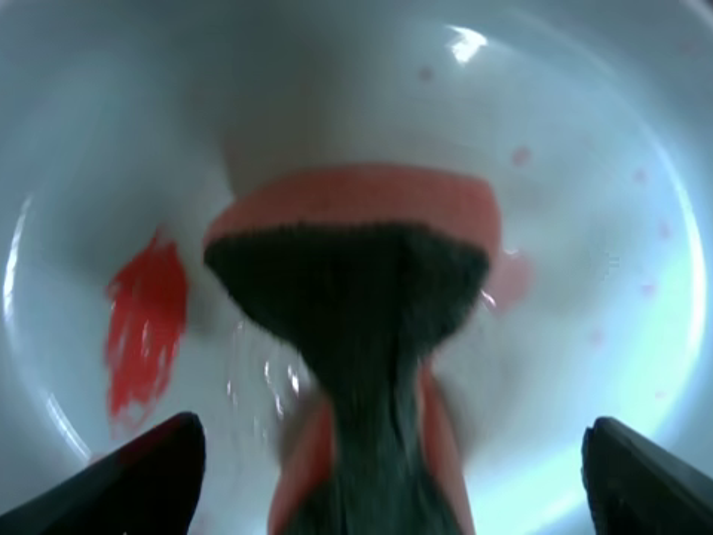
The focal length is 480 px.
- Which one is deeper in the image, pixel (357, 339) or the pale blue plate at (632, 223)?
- The pale blue plate at (632, 223).
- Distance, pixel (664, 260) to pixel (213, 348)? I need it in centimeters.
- 11 centimeters.
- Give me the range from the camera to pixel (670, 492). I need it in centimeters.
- 6 centimeters.
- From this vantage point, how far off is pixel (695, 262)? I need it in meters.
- 0.10 meters.
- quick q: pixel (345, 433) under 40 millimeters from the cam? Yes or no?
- No.
